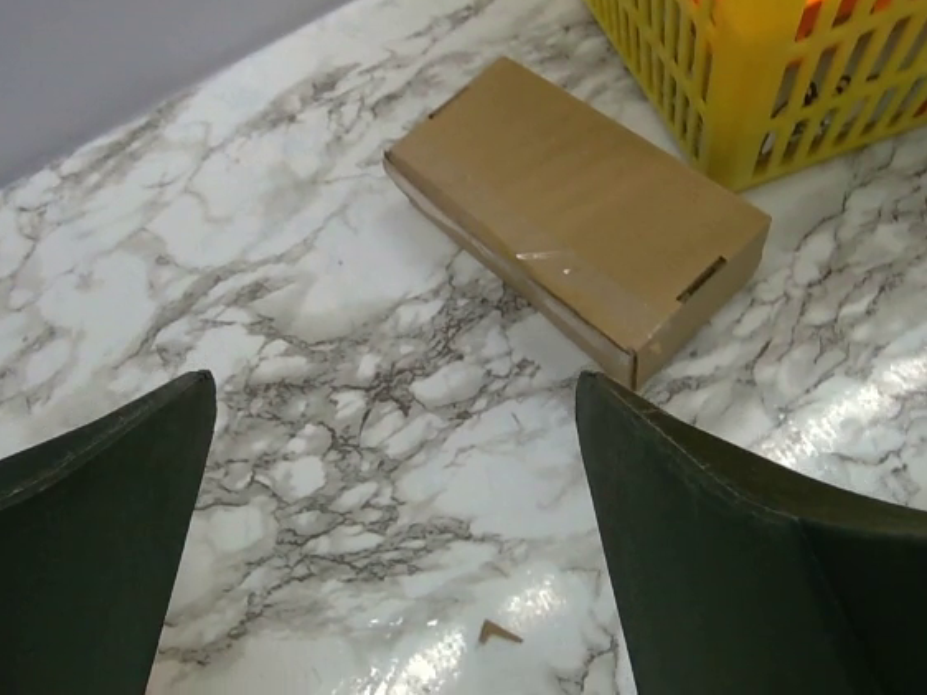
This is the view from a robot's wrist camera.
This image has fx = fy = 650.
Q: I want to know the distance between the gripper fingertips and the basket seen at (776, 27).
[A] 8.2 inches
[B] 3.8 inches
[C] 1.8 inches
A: A
